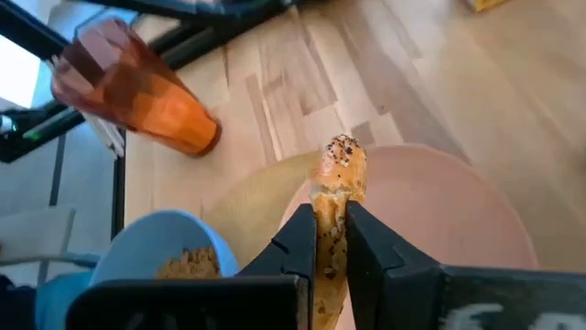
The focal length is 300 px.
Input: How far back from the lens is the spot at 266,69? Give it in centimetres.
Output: Around 39.5 cm.
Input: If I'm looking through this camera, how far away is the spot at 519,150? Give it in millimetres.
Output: Estimated at 252 mm.
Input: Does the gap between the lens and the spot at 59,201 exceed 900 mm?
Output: Yes
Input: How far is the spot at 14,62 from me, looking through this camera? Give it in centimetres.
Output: Estimated at 238.2 cm.
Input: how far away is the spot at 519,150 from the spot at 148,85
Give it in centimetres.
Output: Somewhere around 33.9 cm.
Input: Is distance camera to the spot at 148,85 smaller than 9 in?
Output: No
